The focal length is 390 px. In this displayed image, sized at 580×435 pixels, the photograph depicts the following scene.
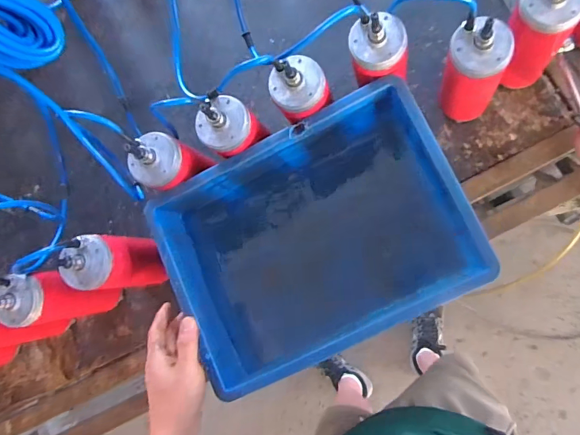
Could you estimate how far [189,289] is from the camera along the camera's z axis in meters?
0.563

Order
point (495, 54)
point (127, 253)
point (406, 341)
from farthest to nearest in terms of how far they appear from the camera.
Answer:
point (406, 341)
point (127, 253)
point (495, 54)

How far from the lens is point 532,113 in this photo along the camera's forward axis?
56.7 cm

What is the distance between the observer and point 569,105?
54.7 cm

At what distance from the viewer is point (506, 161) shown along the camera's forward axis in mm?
578

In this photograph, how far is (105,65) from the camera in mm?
601

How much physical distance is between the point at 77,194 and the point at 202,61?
32.4 centimetres

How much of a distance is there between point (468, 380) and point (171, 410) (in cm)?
49.0

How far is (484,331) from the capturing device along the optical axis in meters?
1.241

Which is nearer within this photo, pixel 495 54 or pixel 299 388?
pixel 495 54

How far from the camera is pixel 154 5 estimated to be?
2.615ft

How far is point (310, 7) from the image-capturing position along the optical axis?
0.696m

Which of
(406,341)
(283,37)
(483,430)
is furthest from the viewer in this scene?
(406,341)

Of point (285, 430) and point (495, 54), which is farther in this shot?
point (285, 430)

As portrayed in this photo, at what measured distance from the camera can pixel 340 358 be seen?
1.307 metres

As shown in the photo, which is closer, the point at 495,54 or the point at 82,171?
the point at 495,54

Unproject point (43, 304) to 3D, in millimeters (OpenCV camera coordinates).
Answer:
(-336, 121, 592)

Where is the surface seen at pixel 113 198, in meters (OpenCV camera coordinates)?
(-0.319, -0.034, 0.771)

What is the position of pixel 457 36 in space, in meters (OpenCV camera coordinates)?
(0.207, -0.222, 0.454)

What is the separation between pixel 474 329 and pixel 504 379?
0.183 m

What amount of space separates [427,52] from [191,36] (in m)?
0.438

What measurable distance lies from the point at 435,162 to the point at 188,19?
564 millimetres

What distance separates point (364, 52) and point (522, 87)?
28.8 cm
